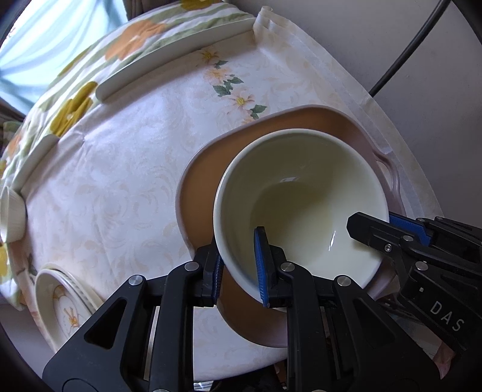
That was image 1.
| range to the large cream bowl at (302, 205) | 142 mm. |
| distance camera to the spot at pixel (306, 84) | 200 mm. |
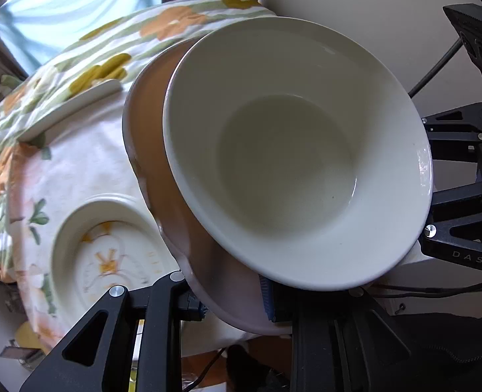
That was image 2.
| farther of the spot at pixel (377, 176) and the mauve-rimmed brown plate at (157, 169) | The spot at pixel (377, 176). |
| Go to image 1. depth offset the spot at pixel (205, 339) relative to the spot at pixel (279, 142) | 23 mm. |
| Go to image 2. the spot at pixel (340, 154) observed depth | 119 mm. |
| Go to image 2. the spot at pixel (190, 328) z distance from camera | 201 mm. |
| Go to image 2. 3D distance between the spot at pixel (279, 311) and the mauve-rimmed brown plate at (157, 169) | 72 mm. |
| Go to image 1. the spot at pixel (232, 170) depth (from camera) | 107 mm. |
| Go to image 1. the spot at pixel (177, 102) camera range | 208 mm. |
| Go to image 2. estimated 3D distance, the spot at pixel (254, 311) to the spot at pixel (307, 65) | 131 mm. |
